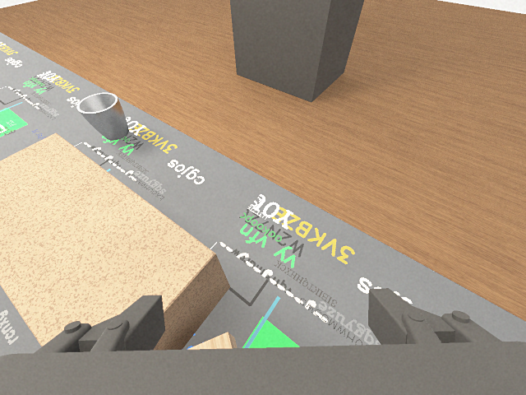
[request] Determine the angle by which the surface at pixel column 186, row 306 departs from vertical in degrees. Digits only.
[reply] 0
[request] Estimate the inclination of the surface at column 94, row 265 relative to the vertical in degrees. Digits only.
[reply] 90
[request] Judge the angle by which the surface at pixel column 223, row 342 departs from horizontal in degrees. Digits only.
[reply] 0
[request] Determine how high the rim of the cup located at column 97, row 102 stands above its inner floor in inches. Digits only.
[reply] 1.8
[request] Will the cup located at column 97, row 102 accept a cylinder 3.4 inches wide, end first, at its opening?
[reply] nope
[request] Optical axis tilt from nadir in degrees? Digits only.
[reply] 36
